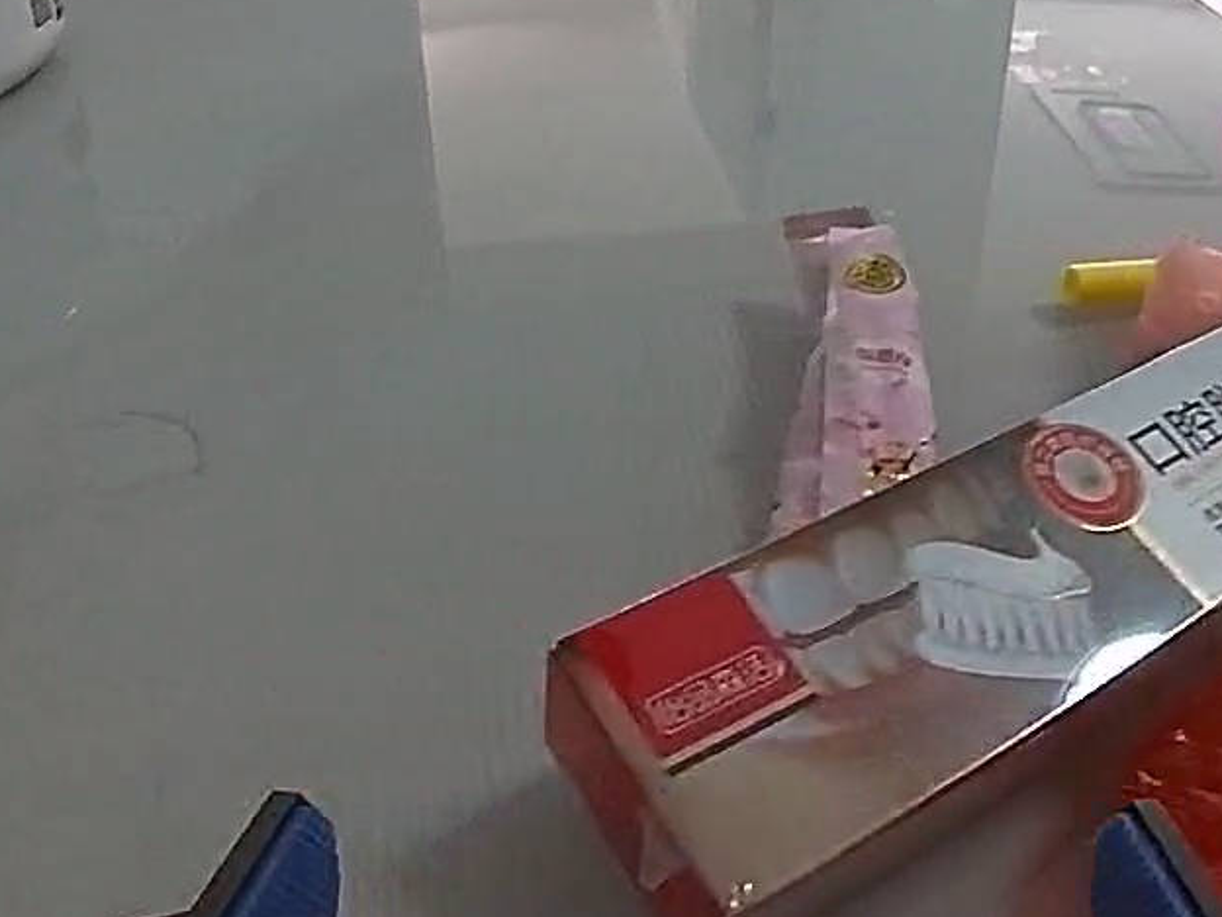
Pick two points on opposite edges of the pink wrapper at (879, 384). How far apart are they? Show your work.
Actual size ≈ 3.0 cm
Opposite edges: (802, 377), (929, 389)
Size in pixels = sqrt((929 - 802)^2 + (389 - 377)^2) = 128 px
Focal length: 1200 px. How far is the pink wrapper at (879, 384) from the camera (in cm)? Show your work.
Depth = focal length * actual size / size in pixels = 1200 * 3.0 / 128 = 28.1 cm
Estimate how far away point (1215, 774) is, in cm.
18.2
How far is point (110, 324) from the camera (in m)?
0.332
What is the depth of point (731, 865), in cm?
16.6
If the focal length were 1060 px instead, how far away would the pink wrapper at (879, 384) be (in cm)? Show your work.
Depth = focal length * actual size / size in pixels = 1060 * 3.0 / 128 = 24.8 cm
